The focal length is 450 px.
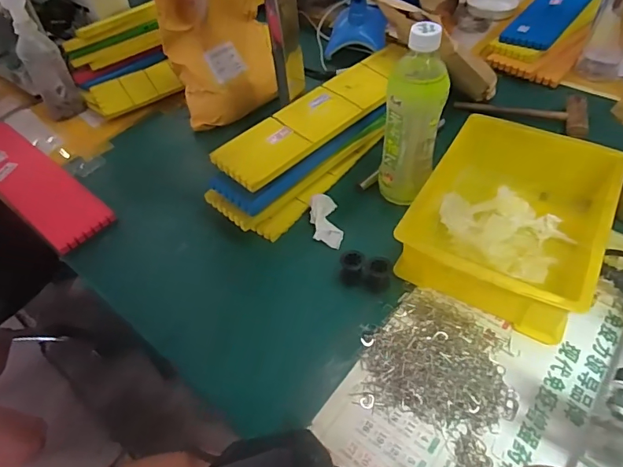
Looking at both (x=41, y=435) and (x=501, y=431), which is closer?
(x=501, y=431)

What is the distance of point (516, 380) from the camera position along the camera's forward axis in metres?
0.429

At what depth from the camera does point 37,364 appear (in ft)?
4.042

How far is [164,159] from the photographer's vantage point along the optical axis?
2.225 feet

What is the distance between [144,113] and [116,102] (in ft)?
0.153

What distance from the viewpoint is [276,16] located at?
0.513 metres

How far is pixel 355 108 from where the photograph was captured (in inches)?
22.86

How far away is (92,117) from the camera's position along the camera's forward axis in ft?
2.478

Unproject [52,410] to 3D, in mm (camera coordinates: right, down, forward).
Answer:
(-684, 467, 1189)

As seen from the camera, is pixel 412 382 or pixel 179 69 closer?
pixel 412 382

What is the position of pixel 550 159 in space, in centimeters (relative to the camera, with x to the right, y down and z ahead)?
(28.1, -8.7, 53.9)

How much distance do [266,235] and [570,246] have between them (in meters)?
0.345

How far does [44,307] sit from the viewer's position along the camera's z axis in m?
1.328

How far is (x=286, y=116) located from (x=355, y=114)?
0.088 meters

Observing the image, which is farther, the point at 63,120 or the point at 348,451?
the point at 63,120

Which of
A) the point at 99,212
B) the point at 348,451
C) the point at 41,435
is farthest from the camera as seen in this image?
the point at 41,435

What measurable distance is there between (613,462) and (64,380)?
4.144 ft

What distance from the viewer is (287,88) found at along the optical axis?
58.2 centimetres

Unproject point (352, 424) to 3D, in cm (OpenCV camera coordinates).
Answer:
(3.6, 17.0, 41.2)

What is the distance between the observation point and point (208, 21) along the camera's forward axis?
64.1cm

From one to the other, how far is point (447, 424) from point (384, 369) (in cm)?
7.0

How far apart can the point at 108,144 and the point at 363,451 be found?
573 millimetres

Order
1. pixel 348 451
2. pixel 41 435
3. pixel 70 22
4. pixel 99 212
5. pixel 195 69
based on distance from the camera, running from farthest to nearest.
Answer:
1. pixel 41 435
2. pixel 70 22
3. pixel 195 69
4. pixel 99 212
5. pixel 348 451
